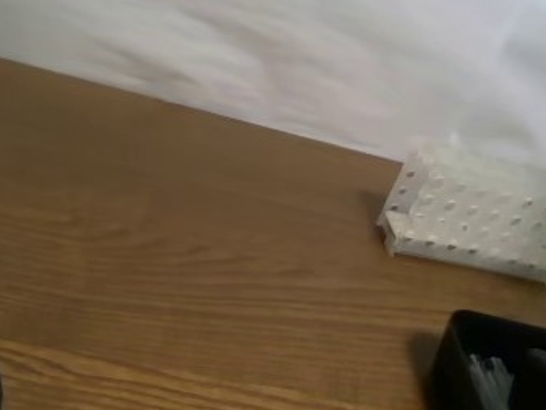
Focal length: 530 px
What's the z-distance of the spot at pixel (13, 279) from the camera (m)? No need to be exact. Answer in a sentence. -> From the lens, the spot at pixel (13, 279) is about 0.33 m away.
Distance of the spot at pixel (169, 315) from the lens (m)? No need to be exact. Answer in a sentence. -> The estimated depth of the spot at pixel (169, 315) from the camera is 0.34 m.
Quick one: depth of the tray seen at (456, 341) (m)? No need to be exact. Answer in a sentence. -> The camera is separated from the tray seen at (456, 341) by 0.34 m.
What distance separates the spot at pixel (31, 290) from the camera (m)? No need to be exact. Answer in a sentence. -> Along the camera's viewing axis, the spot at pixel (31, 290) is 0.32 m out.
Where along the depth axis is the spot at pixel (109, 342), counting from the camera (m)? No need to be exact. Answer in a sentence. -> The estimated depth of the spot at pixel (109, 342) from the camera is 0.31 m.
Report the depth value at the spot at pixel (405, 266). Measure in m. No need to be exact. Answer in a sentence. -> Along the camera's viewing axis, the spot at pixel (405, 266) is 0.48 m out.
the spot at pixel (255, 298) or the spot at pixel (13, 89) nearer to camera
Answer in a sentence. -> Comparing the spot at pixel (255, 298) and the spot at pixel (13, 89), the smaller distance from the camera belongs to the spot at pixel (255, 298).
